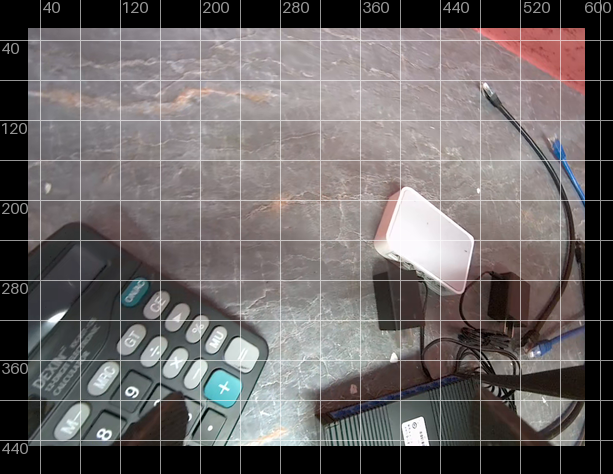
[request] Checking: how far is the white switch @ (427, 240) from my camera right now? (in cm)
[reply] about 28 cm
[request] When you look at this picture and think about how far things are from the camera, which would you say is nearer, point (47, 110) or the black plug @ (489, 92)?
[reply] point (47, 110)
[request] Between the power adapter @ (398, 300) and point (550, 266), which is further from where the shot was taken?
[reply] point (550, 266)
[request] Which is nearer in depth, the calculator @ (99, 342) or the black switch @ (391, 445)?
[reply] the calculator
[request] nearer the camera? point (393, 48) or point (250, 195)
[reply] point (250, 195)
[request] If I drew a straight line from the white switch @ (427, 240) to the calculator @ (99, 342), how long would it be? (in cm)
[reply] about 27 cm
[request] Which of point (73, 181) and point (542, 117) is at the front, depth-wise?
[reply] point (73, 181)
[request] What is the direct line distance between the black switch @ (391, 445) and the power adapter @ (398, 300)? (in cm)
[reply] about 10 cm
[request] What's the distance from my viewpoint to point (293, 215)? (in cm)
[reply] about 26 cm
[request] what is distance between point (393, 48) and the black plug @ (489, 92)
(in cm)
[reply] about 17 cm
